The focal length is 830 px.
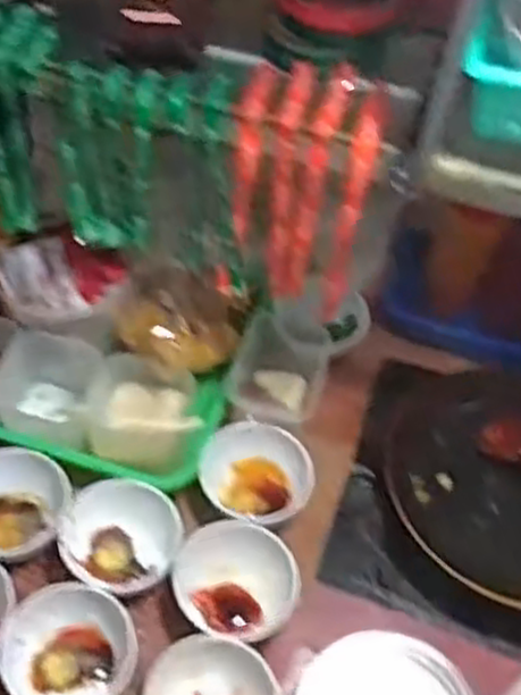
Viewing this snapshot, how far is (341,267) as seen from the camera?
57.2cm

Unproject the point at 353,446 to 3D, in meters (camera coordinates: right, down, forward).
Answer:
(0.086, 0.092, 0.769)

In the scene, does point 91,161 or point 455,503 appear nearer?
point 91,161

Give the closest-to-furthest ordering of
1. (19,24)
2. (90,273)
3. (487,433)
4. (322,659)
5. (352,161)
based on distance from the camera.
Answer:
1. (352,161)
2. (19,24)
3. (322,659)
4. (90,273)
5. (487,433)

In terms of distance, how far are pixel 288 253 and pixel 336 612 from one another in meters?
0.306

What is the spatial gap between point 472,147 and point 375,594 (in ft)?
1.252

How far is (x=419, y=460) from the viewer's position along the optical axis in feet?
2.577

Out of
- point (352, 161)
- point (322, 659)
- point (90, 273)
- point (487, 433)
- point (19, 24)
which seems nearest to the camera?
point (352, 161)

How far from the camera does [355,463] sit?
76.3 cm

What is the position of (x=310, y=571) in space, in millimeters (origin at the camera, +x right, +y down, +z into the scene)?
(42, 190, 707)

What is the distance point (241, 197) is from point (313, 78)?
9.3 centimetres

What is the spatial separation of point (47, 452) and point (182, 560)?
152 millimetres

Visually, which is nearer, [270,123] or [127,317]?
[270,123]

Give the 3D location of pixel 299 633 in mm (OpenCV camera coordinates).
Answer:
(31, 230, 674)

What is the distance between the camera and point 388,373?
32.38 inches

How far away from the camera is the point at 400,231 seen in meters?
0.888

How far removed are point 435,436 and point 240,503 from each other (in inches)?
8.08

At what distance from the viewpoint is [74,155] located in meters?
0.590

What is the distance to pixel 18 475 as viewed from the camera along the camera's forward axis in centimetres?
72.9

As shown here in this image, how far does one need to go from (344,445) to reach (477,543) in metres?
0.143

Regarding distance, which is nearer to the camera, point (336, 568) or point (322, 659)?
point (322, 659)

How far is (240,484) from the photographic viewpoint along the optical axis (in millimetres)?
733

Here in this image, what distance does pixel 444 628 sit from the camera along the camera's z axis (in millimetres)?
680
